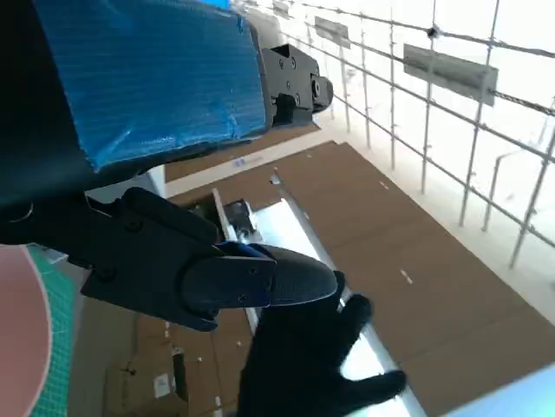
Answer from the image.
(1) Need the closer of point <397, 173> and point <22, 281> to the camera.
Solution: point <22, 281>
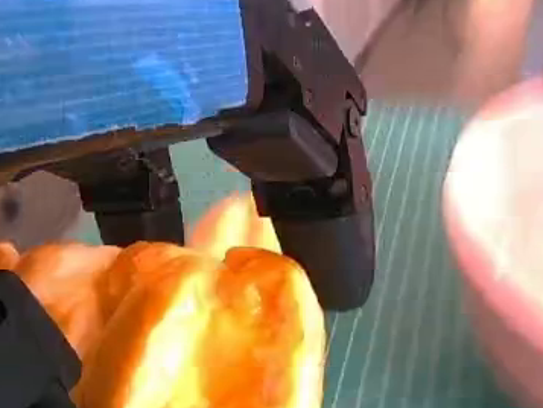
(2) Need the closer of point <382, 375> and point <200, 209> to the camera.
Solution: point <382, 375>
